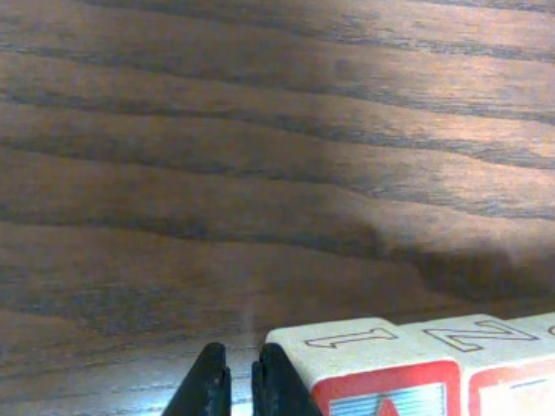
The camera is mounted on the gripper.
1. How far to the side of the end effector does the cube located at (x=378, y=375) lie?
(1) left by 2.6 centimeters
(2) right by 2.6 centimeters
2
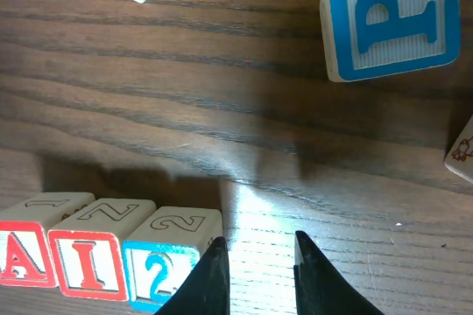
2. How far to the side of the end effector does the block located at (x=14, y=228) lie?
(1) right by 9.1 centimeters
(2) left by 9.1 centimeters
2
